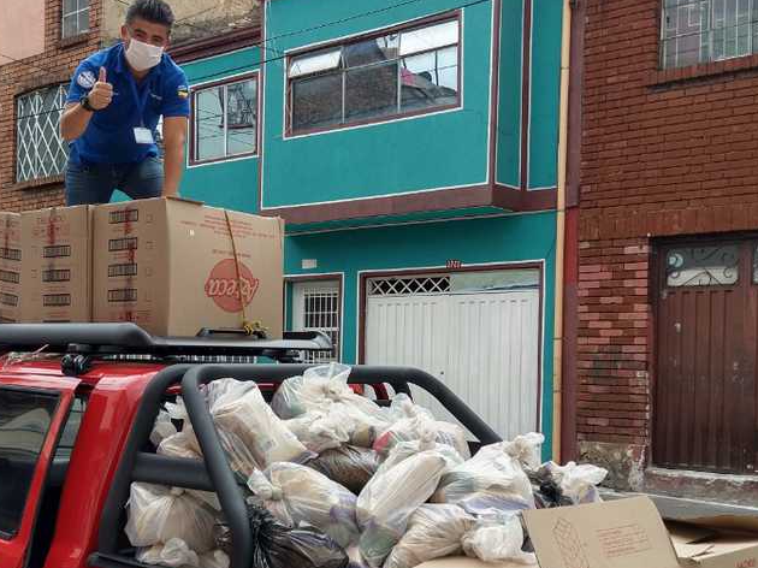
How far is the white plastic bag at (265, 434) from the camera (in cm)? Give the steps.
Edges: (222, 378), (262, 469)
Physical size ≈ 27.3 cm
Size in pixels = √((262 − 222)² + (469 − 378)²) = 99 px
Focal length ≈ 1050 px
Distance from the camera = focal length × physical size / size in pixels = 1050 × 27.3 / 99 = 289.5 cm
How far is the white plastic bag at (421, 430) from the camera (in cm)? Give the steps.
Edges: (372, 446), (468, 447)
Physical size ≈ 30.1 cm
Size in pixels = √((468 − 372)² + (447 − 446)²) = 96 px
Distance from the camera = focal length × physical size / size in pixels = 1050 × 30.1 / 96 = 329.2 cm
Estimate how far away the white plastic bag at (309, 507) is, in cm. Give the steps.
Edges: (247, 480), (357, 524)
Physical size ≈ 31.1 cm
Size in pixels = √((357 − 247)² + (524 − 480)²) = 118 px
Distance from the camera = focal length × physical size / size in pixels = 1050 × 31.1 / 118 = 276.7 cm
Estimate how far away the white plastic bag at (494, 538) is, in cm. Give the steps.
Edges: (464, 551), (532, 551)
Physical size ≈ 15.9 cm
Size in pixels = 532 − 464 = 68 px
Distance from the camera = focal length × physical size / size in pixels = 1050 × 15.9 / 68 = 245.5 cm
